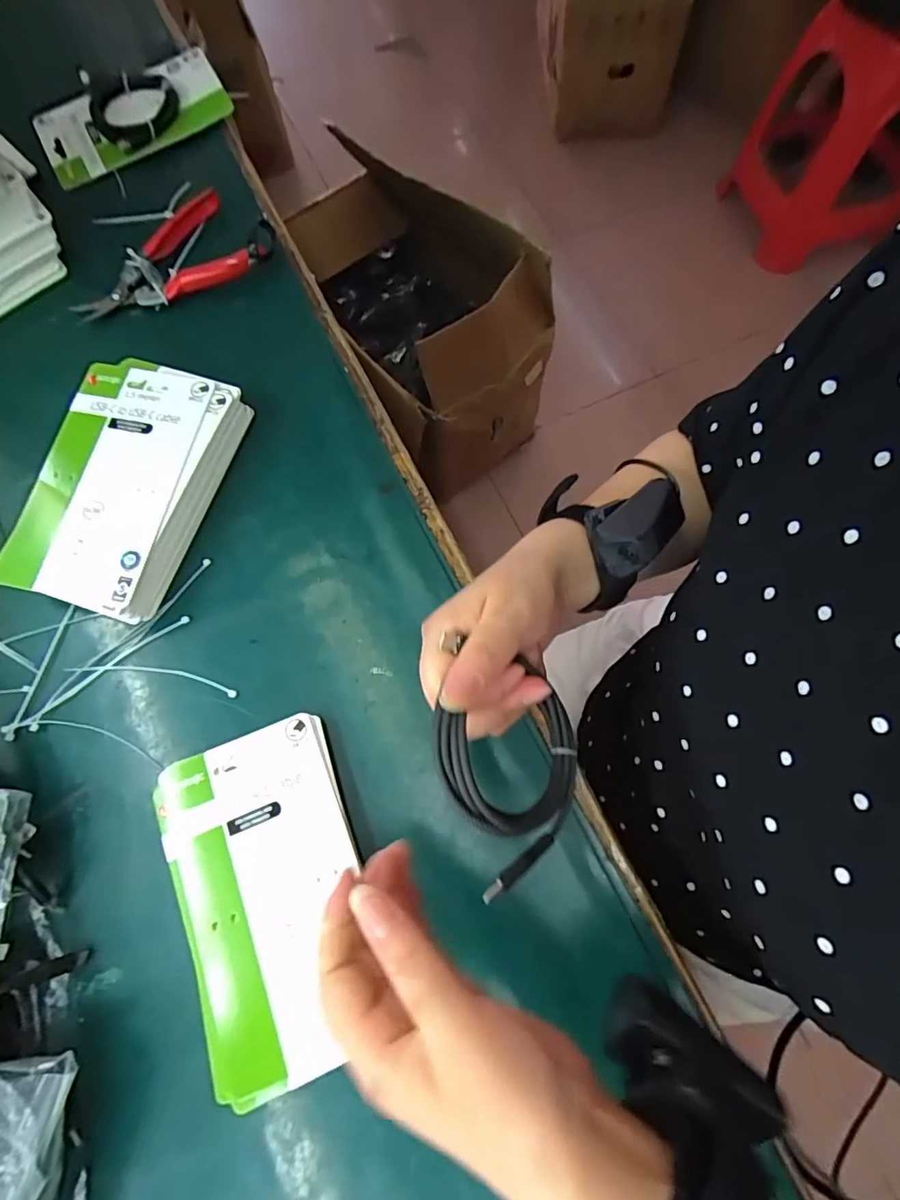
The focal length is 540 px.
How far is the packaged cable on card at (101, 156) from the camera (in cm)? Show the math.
Opposite edges: (46, 158), (219, 79)
Actual size across the line of sight ≈ 17.8 cm
Size in the image = √((219 - 46)² + (158 - 79)²) = 190 px
Depth = focal length · actual size / size in the image = 540 · 17.8 / 190 = 50.6 cm
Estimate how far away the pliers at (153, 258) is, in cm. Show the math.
Opposite edges: (71, 312), (220, 206)
Actual size across the line of sight ≈ 15.6 cm
Size in the image = √((220 - 71)² + (312 - 206)²) = 183 px
Depth = focal length · actual size / size in the image = 540 · 15.6 / 183 = 46.0 cm
